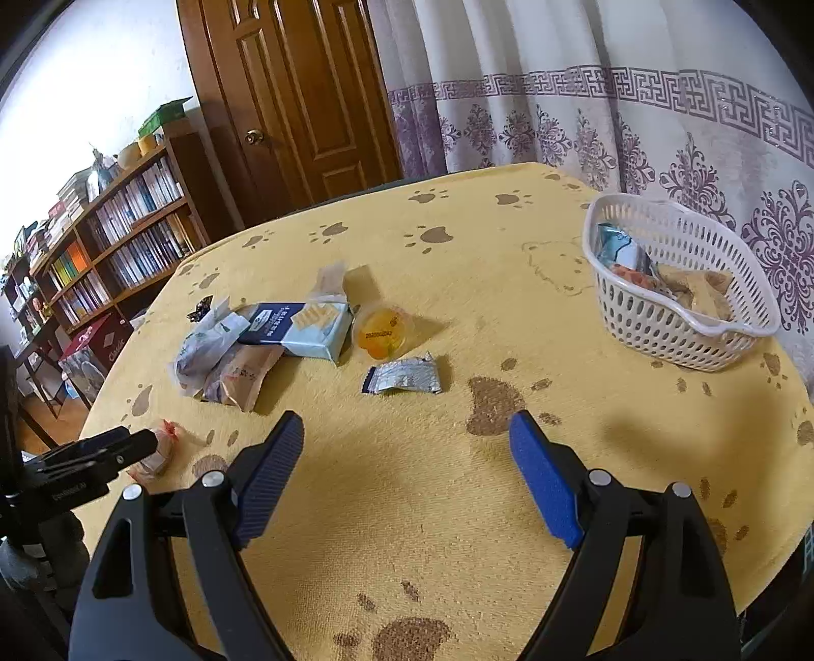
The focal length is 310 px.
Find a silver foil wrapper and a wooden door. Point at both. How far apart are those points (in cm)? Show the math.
Silver foil wrapper: pixel (405, 377), depth ~ 20.1 cm
Wooden door: pixel (300, 97), depth ~ 94.2 cm
Gap in the image plane ~ 106.1 cm
Depth gap = 94.2 - 20.1 = 74.1 cm
Straight-line distance = sqrt(gap in the image plane**2 + depth gap**2) = sqrt(106.1**2 + 74.1**2) = 129.4 cm
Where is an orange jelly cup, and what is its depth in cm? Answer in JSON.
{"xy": [382, 331], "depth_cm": 22.3}
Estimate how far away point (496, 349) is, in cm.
21.9
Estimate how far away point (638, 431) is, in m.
0.145
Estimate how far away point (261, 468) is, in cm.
7.9
